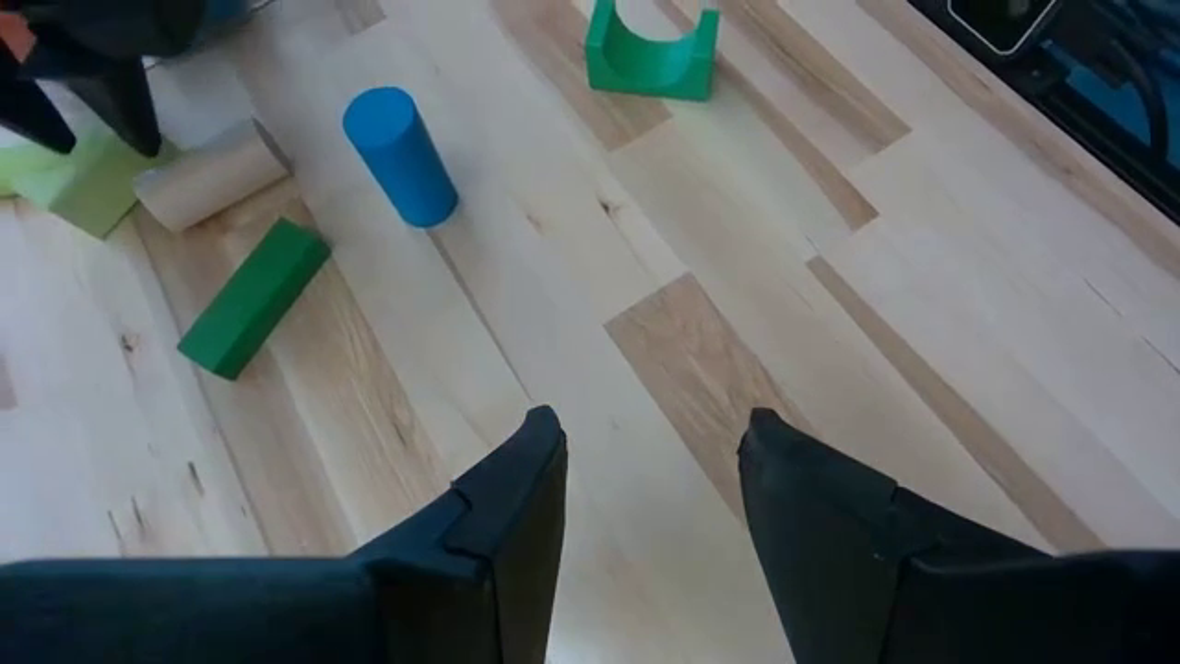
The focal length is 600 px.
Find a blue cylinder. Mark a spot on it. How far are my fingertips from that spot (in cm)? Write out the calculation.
Where the fingertips would meet: pixel (651, 442), depth ≈ 11.0 cm
Blue cylinder: pixel (401, 155), depth ≈ 23.7 cm
Ahead = object depth - fingertip depth = 23.7 - 11.0 = 12.7 cm
Right of the fingertips ≈ -8.8 cm
Down from the fingertips ≈ -9.1 cm
Straight-line distance = √(ahead² + right² + down²) = √(12.7² + (-8.8)² + (-9.1)²) = 17.9 cm
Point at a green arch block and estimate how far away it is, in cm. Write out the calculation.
Location: (653, 48)
Opposite edges: (584, 45), (715, 55)
Apparent size = √((715 - 584)² + (55 - 45)²) = 131 px
Actual size ≈ 6.1 cm
Depth = focal length · actual size / apparent size = 600 · 6.1 / 131 = 27.9 cm
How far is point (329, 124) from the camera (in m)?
0.31
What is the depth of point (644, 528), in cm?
23.0
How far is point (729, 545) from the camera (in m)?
0.23
